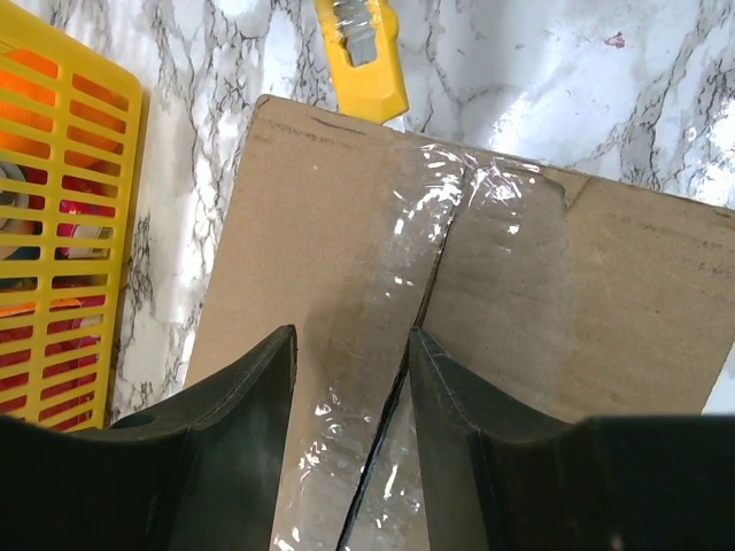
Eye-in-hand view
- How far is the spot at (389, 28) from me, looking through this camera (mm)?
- 131 mm.
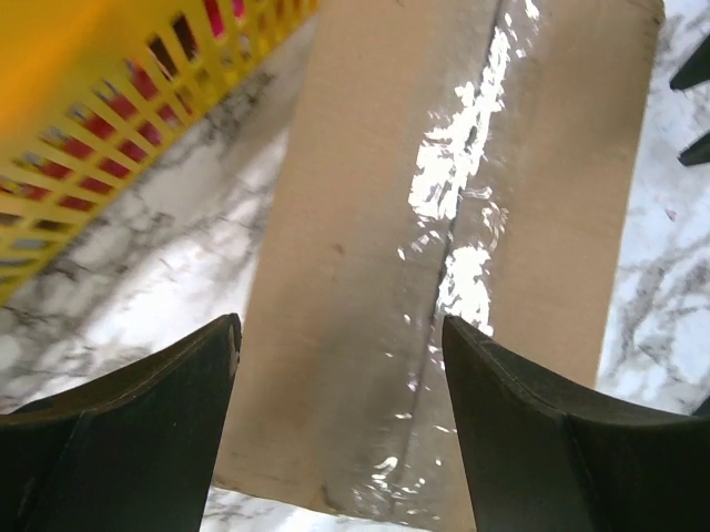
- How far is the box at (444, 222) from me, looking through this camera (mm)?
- 192 mm.
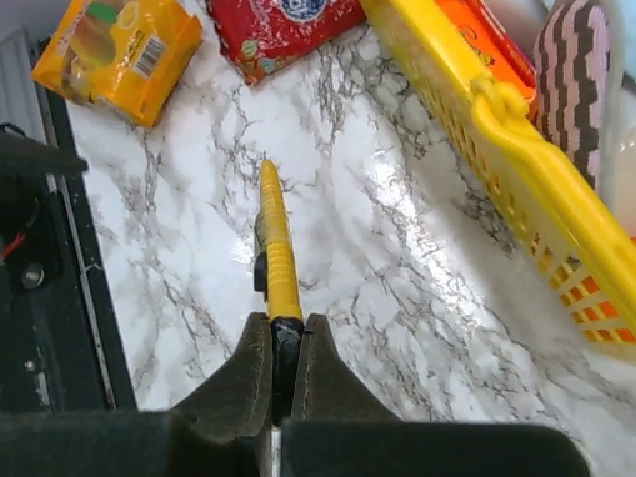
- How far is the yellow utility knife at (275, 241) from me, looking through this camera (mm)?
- 168 mm.
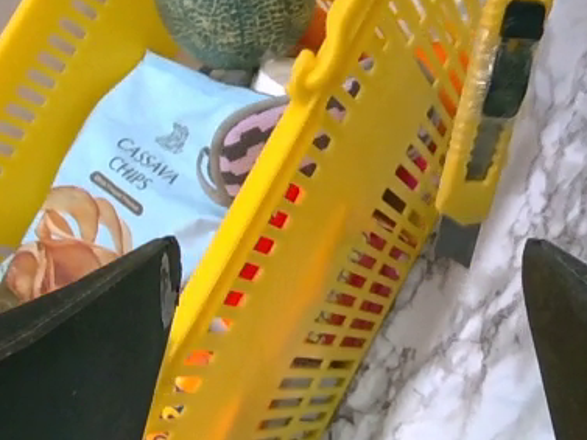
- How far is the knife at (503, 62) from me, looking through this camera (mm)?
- 189 mm.
